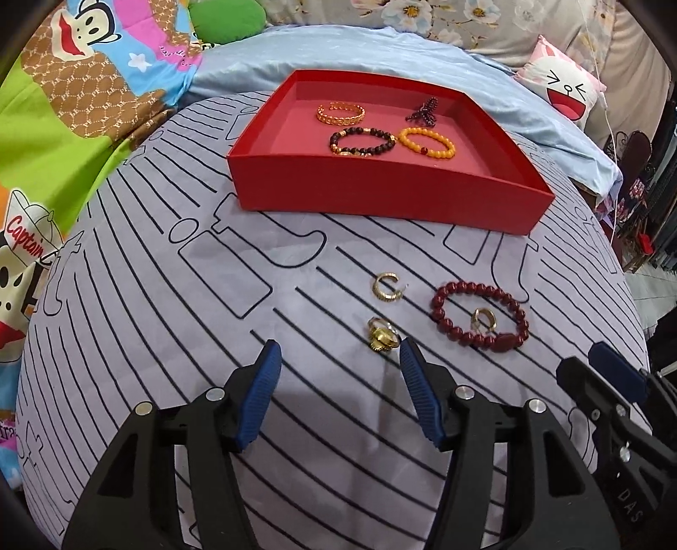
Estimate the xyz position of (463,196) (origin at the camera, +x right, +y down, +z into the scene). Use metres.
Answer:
(0.086, -0.053, 0.158)

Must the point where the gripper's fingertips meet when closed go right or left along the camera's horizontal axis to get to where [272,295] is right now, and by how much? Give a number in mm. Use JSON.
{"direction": "left", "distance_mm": 39}

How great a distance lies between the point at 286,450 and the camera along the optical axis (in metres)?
0.10

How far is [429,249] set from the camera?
172 mm

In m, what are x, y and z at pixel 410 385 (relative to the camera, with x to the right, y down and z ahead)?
(0.030, 0.047, 0.101)

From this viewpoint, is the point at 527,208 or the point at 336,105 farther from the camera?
the point at 336,105

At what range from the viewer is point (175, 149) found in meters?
0.24

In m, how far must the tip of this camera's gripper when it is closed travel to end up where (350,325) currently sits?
0.01

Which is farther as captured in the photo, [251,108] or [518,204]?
[251,108]

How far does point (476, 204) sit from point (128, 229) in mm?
282

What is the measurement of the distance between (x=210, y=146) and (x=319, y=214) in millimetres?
170

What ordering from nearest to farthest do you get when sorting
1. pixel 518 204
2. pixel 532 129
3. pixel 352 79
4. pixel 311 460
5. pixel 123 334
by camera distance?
pixel 311 460 < pixel 123 334 < pixel 518 204 < pixel 352 79 < pixel 532 129

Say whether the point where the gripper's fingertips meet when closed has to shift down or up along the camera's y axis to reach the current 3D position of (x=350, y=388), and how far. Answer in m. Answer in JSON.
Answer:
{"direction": "down", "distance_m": 0.023}

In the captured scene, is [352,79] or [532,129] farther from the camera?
[532,129]

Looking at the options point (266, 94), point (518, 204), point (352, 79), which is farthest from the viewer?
point (266, 94)

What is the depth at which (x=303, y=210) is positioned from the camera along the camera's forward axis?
0.591 ft

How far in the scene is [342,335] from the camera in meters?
0.14

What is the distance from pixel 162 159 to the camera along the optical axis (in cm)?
22.5

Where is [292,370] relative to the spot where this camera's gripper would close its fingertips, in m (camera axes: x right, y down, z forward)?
(-0.024, 0.015, -0.003)

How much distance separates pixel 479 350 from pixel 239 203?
198 millimetres

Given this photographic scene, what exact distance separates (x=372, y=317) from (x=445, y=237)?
0.278 ft

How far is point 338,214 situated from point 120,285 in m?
0.17

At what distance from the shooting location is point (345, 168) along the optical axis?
14.7cm

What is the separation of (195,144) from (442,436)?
0.33 m

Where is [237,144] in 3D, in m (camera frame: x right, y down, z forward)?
(-0.068, -0.088, 0.150)

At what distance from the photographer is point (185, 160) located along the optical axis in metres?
0.22

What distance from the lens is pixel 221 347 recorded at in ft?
0.43
